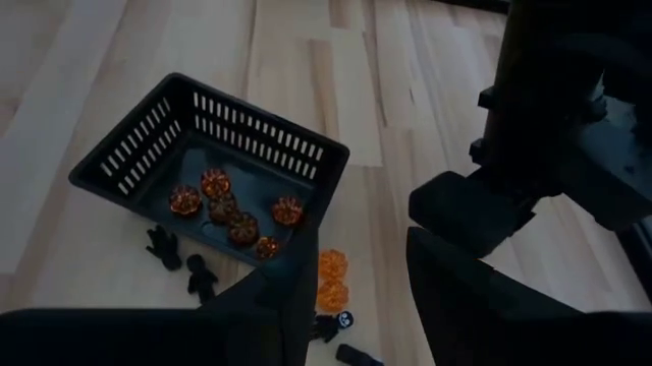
Which side should I shove the basket at (x=191, y=130) from, right or left, so it slides out of the frame across the more distant side edge? Answer: Left.
If the camera panned right, would the basket at (x=191, y=130)'s distance from the centre of the view grow? Answer: Yes.
